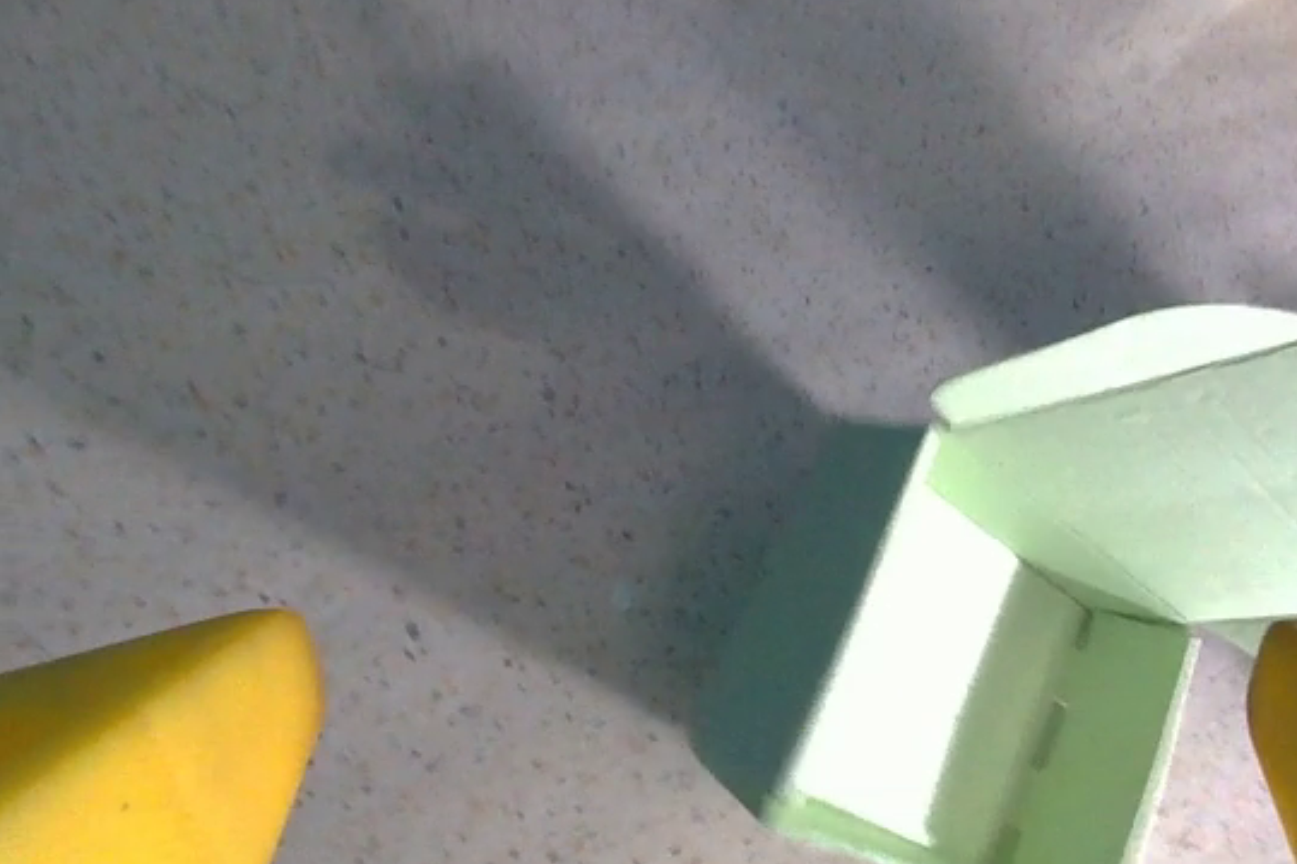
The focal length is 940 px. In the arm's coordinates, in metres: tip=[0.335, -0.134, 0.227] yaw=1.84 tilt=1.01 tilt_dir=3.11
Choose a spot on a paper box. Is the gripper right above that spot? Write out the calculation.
Paper box: at (946, 694)
Going straight down, the gripper lands at: (469, 749)
Offset right in the image ≈ 0.161 m
Offset up in the image ≈ 0.023 m
Image right, in the arm's axes = (cos(yaw), sin(yaw)) = (cos(1.84), sin(1.84)) = (-0.266, 0.964)
Image up, in the arm's axes = (-sin(yaw), cos(yaw)) = (-0.964, -0.266)
Move = offset right · image right + offset up · image up = 0.161 · (-0.266, 0.964) + 0.023 · (-0.964, -0.266) = (-0.065, 0.149) m
Goal = tip + move = (0.335, -0.134) + (-0.065, 0.149) = (0.270, 0.015) m
Length of the move = √((-0.065)² + 0.149²) = 0.163 m
Lined up (within 0.02 m)? 0.163 ≥ 0.02, so no
